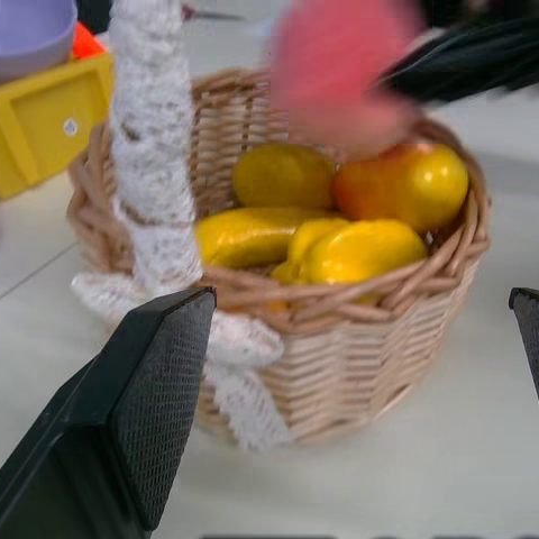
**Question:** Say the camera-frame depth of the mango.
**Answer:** 20.7cm.

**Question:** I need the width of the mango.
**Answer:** 3.9cm.

